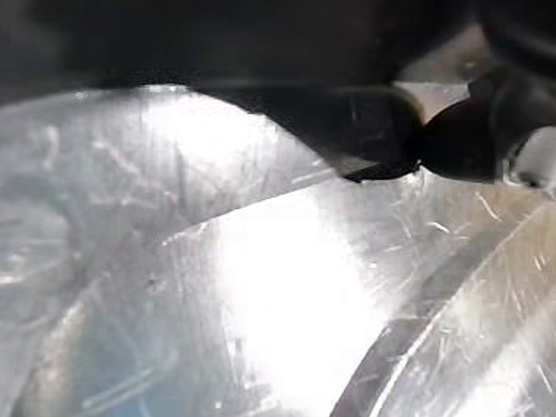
Between the point at 300,141 and the point at 149,12, which is further from where the shot was taken? -> The point at 300,141
How far does the point at 13,231 lie from the point of view of this shot? (Unit: metres) -> 0.08 m
Work out how far the point at 6,173 is from the camera's viewpoint. (Unit: metres) -> 0.08 m
Camera distance of the point at 354,63? (Unit: metres) -> 0.10 m
